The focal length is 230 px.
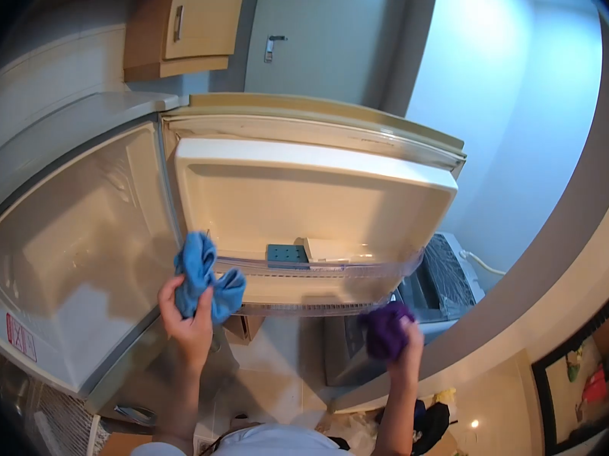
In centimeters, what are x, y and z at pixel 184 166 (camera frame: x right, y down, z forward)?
(-15.4, -7.8, 26.4)

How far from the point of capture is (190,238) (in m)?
0.265

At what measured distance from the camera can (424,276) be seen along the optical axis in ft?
2.586

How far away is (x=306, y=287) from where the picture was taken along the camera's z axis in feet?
1.791

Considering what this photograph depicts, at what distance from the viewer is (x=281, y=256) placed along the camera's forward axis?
41.7cm

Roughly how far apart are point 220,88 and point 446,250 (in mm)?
1326

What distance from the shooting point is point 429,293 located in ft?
2.377

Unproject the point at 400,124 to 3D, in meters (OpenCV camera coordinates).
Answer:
(0.157, -0.171, 0.336)

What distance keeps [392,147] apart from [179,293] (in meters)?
0.365

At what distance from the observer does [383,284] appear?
57.1 cm

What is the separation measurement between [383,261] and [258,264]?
270 mm

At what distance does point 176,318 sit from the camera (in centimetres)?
24.2

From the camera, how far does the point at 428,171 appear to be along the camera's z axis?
0.338 meters

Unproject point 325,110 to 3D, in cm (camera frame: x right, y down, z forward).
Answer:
(3.0, -17.1, 30.9)

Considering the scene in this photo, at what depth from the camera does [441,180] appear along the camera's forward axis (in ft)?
1.088

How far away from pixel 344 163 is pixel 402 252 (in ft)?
0.830

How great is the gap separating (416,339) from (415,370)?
0.060 m
